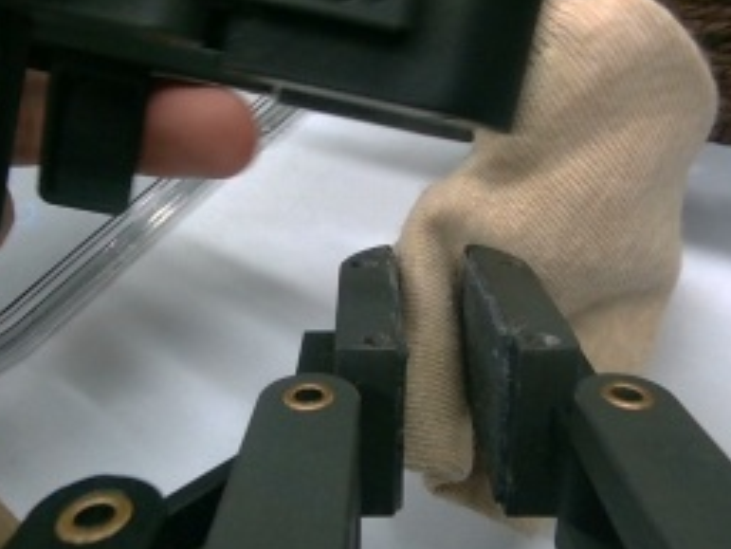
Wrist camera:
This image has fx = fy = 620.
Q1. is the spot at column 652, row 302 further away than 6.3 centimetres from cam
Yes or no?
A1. yes

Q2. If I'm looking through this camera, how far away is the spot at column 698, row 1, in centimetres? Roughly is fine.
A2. The camera is 15 centimetres from the spot at column 698, row 1.

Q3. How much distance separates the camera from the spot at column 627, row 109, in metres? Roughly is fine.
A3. The camera is 0.09 metres from the spot at column 627, row 109.

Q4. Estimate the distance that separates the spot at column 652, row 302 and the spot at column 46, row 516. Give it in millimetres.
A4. About 93 millimetres apart.

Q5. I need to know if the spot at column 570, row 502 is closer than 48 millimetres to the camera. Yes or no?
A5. no

